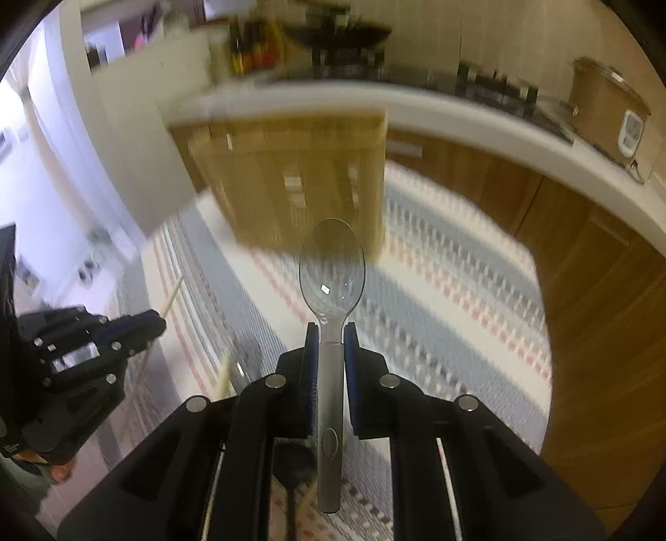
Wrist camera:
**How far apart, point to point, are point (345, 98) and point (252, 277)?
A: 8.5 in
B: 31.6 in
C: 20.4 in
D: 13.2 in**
D

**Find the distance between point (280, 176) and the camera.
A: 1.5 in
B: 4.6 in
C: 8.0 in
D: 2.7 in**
C

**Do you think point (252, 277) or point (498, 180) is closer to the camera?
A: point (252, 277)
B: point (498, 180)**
A

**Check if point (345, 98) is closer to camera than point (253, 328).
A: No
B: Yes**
A

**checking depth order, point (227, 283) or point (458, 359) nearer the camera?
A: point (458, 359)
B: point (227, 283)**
A

